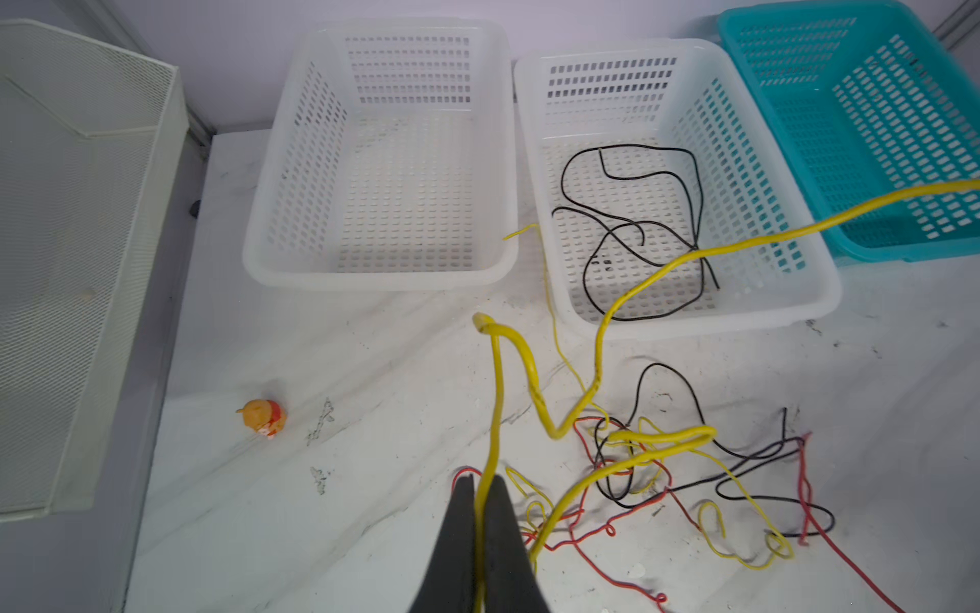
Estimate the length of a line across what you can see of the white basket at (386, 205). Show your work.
Real size ~ 26.3 cm
Edge pixels: (266, 154), (514, 154)
Size in the image = 514 - 266 = 248 px
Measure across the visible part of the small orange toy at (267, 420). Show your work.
Real size ~ 4.3 cm
Edge pixels: (249, 402), (278, 431)
Size in the image = sqrt((278 - 249)**2 + (431 - 402)**2) = 41 px
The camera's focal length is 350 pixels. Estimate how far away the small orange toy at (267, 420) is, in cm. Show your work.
Distance = focal length * real size / size in the image = 350 * 4.3 / 41 = 36.7 cm
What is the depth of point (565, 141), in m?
0.496
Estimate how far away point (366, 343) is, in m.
0.404
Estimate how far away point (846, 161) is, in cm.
49.1
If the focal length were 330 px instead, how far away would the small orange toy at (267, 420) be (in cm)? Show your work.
Distance = focal length * real size / size in the image = 330 * 4.3 / 41 = 34.6 cm
